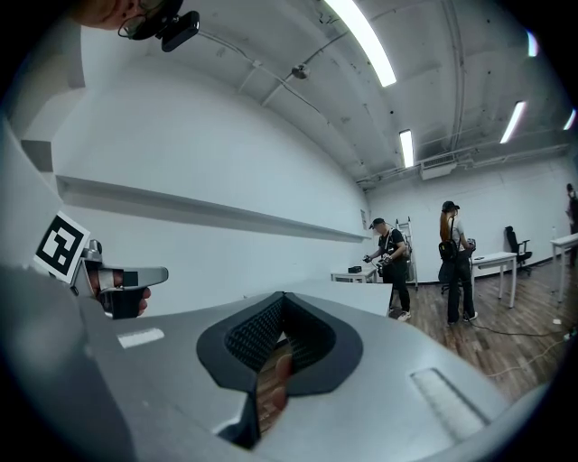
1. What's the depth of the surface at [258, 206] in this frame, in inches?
approx. 47.6 inches
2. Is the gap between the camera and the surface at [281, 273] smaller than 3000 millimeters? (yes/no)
yes
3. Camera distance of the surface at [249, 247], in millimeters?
approx. 1235 millimeters
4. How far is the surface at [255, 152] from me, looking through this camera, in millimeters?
approx. 1287 millimeters
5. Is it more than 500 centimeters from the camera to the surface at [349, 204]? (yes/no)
no
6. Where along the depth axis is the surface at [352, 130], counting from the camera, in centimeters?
approx. 207.7 centimeters
